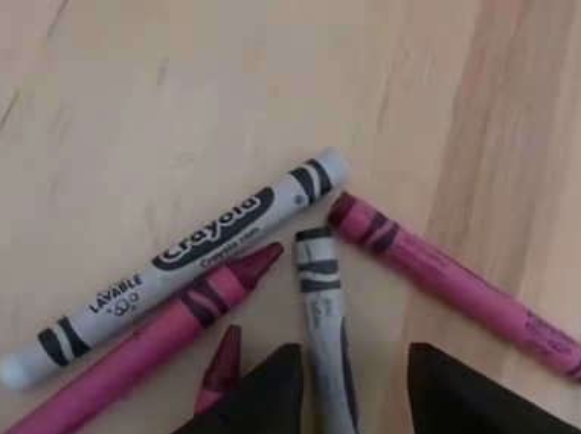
1. wondering how long the grey crayon at (205,250) is
about 0.080 m
2. How far from the camera would you say the red crayon at (362,223) is?
about 0.108 m
